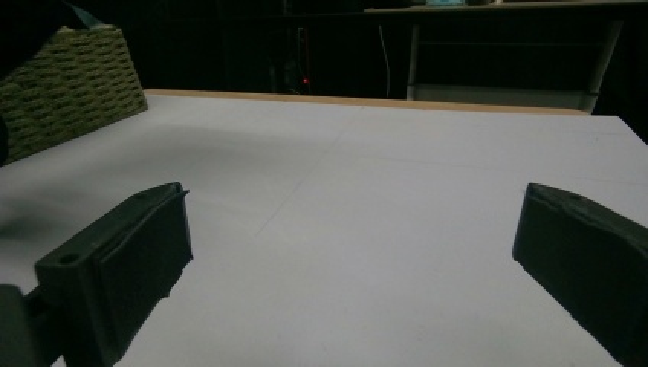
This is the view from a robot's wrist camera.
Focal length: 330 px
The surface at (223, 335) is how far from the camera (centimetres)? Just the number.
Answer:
16.2
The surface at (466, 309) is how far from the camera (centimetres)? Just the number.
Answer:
16.7
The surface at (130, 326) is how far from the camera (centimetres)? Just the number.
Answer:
6.8
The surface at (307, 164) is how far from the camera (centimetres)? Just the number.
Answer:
31.1
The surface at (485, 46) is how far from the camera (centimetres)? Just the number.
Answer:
151.4
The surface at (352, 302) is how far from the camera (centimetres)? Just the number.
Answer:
17.5
